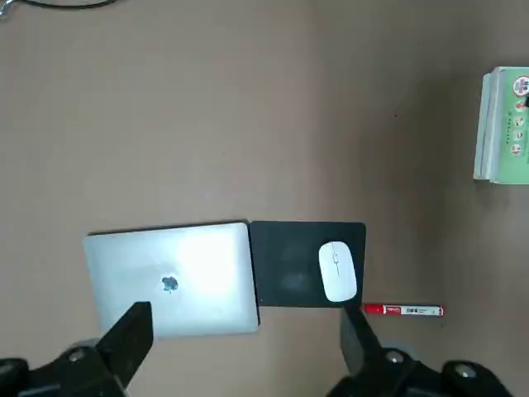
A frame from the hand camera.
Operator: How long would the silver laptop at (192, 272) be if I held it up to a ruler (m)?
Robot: about 0.305 m
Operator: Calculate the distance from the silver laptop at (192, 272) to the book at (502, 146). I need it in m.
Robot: about 0.556 m
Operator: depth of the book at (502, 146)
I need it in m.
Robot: about 0.494 m
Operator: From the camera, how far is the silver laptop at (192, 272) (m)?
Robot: about 0.590 m
